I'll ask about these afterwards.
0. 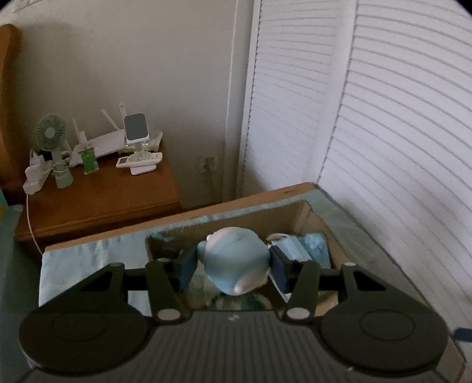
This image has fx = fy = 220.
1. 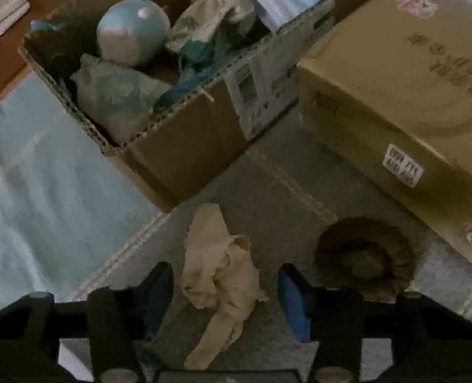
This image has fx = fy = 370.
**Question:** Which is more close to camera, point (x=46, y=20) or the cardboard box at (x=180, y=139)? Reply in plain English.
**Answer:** the cardboard box at (x=180, y=139)

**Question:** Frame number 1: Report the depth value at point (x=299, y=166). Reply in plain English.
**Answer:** 19.5 cm, roughly.

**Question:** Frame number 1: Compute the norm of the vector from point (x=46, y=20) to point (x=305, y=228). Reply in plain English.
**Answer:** approx 20.1 cm

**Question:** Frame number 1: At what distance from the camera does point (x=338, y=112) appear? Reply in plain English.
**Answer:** Approximately 15.7 cm.

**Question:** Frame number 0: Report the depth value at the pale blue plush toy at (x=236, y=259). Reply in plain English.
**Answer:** The depth is 11.7 cm.

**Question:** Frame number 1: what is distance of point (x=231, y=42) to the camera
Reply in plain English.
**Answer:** That's 20.2 cm.

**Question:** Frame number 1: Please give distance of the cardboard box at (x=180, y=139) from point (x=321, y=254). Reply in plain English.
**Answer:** Roughly 8.2 cm.

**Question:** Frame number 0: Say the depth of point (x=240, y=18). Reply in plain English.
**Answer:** Depth: 59.6 cm.

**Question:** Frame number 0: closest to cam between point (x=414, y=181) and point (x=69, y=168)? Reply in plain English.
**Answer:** Closer: point (x=414, y=181)

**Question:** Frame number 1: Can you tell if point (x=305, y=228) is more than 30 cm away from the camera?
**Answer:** nope

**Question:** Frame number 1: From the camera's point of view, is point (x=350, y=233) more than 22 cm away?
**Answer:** nope

